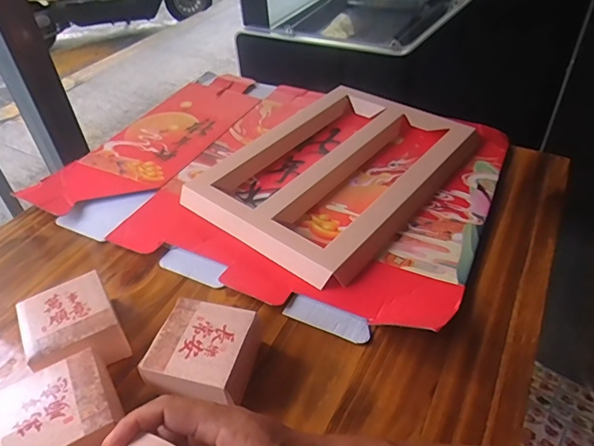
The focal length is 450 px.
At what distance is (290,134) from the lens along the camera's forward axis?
78.9cm

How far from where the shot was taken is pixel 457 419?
0.422 meters

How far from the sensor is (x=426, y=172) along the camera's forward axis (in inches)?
27.15

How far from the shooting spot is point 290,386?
0.453 metres

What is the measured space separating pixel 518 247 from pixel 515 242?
0.39 inches

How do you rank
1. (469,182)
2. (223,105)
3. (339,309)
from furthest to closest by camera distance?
1. (223,105)
2. (469,182)
3. (339,309)

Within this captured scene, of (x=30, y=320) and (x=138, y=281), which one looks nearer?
(x=30, y=320)

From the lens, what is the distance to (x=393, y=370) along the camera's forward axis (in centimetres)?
45.8

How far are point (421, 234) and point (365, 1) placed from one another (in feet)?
6.219

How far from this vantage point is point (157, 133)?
816mm

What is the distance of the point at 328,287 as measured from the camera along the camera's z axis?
527 millimetres

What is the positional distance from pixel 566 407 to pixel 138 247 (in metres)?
1.166

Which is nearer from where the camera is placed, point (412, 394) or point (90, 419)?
point (90, 419)

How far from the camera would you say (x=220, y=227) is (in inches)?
24.18

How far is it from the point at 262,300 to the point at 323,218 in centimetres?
16.2

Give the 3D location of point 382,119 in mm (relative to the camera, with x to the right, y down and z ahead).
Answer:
(153, -186, 810)

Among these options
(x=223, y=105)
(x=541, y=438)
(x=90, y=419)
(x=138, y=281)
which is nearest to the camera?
(x=90, y=419)

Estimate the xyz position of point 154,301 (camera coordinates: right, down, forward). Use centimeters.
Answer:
(-16.9, 9.3, 53.7)

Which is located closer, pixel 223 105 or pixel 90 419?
pixel 90 419

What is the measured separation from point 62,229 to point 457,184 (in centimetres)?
57.1

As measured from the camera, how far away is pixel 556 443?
1.124 meters

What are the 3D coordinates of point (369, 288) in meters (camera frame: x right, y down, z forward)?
(0.085, 0.076, 0.525)

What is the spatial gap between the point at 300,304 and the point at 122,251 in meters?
0.250
